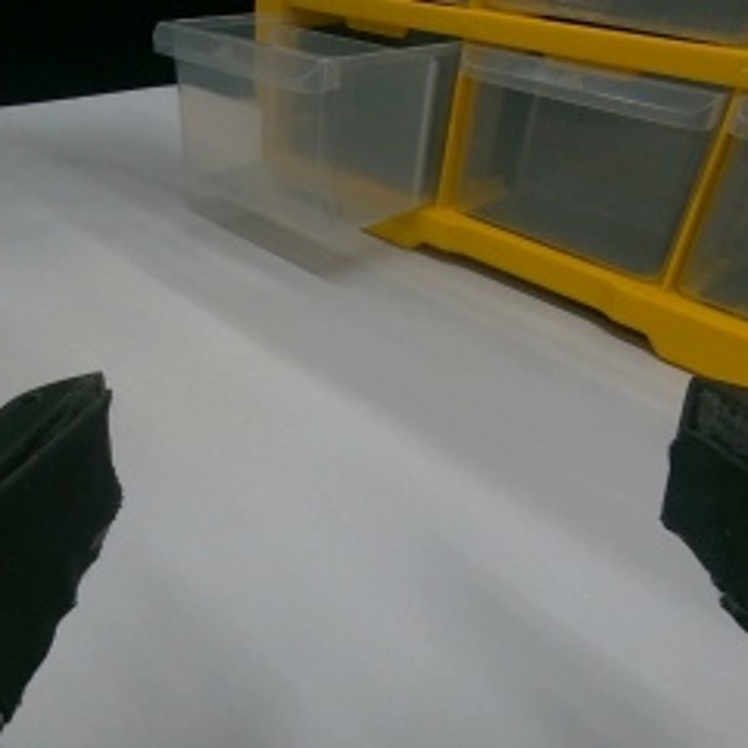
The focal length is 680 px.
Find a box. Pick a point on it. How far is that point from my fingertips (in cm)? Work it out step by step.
Where the fingertips would meet: pixel (373, 413), depth: about 11.2 cm
Box: pixel (590, 138), depth: about 28.9 cm
Ahead = object depth - fingertip depth = 28.9 - 11.2 = 17.7 cm
Right of the fingertips: about 10.7 cm
Down from the fingertips: about -10.7 cm
Distance = sqrt(ahead^2 + right^2 + down^2) = sqrt(17.7^2 + 10.7^2 + (-10.7)^2) = 23.3 cm
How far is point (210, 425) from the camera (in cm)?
23.6
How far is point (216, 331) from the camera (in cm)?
28.8
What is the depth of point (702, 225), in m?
0.269
